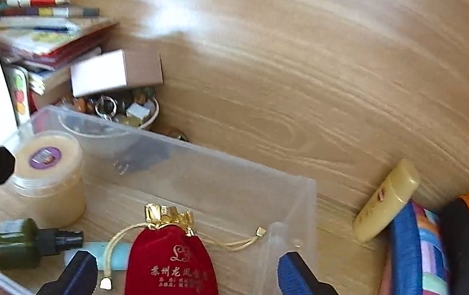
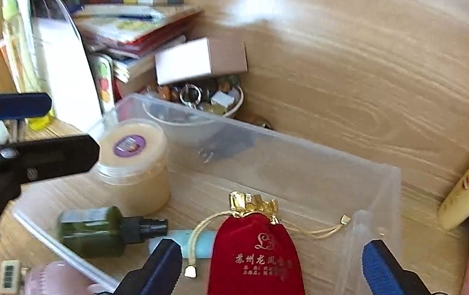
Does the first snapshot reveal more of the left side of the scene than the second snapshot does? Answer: no
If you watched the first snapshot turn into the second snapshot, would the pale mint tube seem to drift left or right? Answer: right
